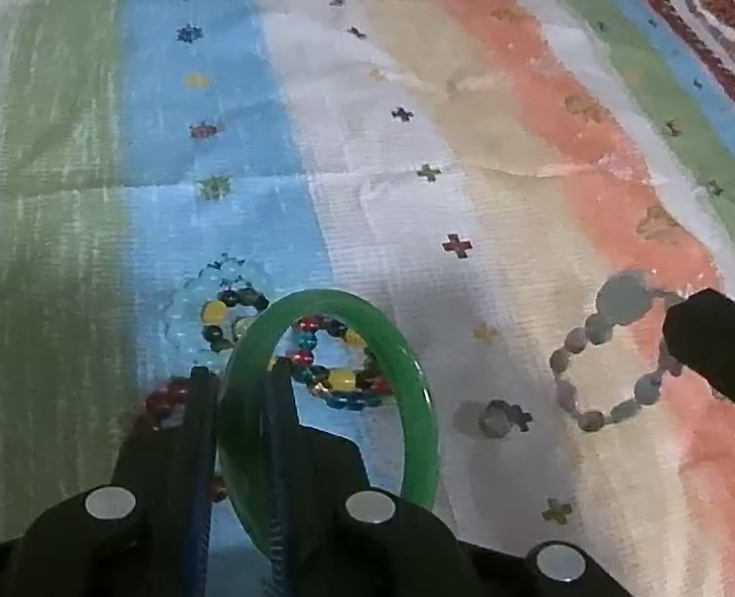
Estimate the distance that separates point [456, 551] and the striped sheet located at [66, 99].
408 mm
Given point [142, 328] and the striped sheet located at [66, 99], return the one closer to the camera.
point [142, 328]
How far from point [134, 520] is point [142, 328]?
243 mm
